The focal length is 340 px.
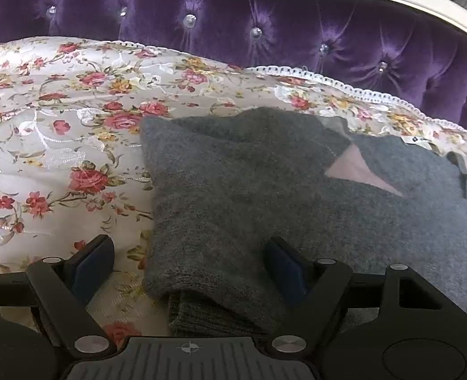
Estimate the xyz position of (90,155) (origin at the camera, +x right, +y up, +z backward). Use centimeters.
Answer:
(-8.5, 2.0, -18.6)

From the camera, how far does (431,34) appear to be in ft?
1.334

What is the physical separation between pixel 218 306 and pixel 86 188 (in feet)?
0.318

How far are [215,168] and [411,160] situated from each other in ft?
0.663

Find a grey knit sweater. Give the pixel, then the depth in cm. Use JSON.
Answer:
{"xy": [350, 201], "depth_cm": 18.6}

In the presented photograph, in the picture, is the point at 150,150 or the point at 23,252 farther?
the point at 150,150

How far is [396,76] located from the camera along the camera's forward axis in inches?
17.03

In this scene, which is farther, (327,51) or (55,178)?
(327,51)

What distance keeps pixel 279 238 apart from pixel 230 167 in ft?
0.183

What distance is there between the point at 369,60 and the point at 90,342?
47.7 centimetres

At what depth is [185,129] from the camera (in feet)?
0.684

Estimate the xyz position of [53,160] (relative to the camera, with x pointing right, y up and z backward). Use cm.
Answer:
(-10.3, 1.6, -17.3)

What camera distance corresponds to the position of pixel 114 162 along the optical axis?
0.187 meters

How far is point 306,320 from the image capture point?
0.072 meters

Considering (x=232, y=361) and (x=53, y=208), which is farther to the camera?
(x=53, y=208)

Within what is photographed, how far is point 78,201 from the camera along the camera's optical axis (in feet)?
0.507

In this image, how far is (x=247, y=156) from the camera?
7.66 inches

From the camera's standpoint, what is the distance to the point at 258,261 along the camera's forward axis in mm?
132
